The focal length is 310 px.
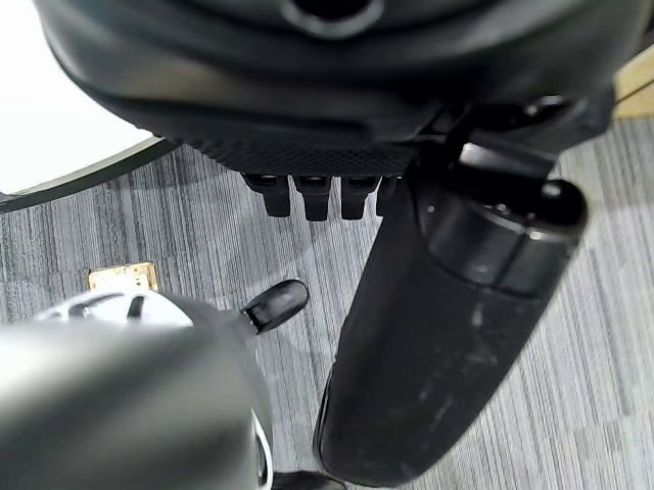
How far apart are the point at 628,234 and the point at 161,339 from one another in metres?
0.923

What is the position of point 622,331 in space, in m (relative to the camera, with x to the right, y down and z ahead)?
(0.616, 0.165, 0.691)

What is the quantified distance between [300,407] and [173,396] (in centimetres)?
52.5

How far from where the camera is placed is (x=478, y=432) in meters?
0.648

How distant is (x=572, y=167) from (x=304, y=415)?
0.784 metres

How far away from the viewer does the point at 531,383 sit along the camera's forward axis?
663 mm

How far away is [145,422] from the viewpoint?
10.1 centimetres

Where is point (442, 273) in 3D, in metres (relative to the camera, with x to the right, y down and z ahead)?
(0.016, 0.003, 0.051)

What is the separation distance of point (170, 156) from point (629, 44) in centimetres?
71.8

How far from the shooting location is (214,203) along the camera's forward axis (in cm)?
62.5

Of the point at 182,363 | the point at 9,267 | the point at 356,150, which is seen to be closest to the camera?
the point at 356,150

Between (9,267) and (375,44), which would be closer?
(375,44)

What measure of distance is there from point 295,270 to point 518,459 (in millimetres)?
609

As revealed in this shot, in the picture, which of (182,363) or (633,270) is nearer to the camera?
(182,363)

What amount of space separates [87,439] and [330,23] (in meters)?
0.097

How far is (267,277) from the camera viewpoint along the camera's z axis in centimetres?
62.7

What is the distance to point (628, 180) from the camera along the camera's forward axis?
27.96 inches

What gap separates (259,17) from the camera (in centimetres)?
4.1

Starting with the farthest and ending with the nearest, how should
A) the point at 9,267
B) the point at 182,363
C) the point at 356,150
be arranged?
the point at 9,267 > the point at 182,363 > the point at 356,150

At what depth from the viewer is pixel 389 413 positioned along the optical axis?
66 mm

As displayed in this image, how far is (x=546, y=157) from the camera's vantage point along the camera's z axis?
50 mm

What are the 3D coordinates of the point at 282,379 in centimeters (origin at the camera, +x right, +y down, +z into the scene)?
(-12.3, 24.5, 62.1)
